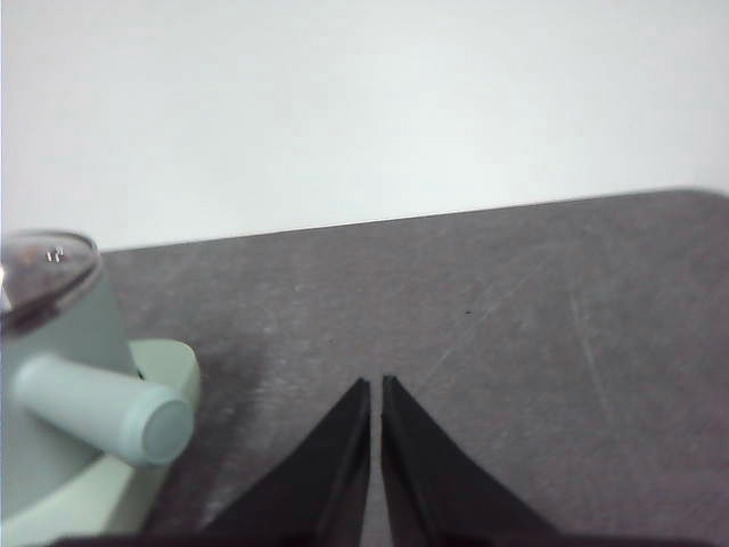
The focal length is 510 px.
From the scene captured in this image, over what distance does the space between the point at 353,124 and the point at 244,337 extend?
1.113ft

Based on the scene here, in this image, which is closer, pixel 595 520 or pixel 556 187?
pixel 595 520

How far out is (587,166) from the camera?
699 mm

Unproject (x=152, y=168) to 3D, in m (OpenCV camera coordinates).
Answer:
(-0.304, -0.142, 0.707)

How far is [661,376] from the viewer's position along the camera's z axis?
0.356 m

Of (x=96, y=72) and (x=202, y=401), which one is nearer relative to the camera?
(x=202, y=401)

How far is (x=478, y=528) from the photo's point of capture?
6.7cm

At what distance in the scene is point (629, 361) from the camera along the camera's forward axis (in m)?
0.375

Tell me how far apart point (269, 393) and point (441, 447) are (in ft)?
1.061

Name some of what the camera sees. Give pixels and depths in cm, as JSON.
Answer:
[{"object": "small steamer", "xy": [51, 377], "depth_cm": 22.4}]

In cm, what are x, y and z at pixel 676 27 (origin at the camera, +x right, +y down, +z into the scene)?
(36.7, -29.6, 62.4)

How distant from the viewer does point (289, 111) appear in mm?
671

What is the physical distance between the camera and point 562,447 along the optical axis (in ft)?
1.012

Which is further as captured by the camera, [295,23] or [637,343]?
[295,23]

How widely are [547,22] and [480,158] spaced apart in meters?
0.178

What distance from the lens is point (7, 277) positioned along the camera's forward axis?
0.325 meters

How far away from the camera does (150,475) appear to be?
0.911 feet

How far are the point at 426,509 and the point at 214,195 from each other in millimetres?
705
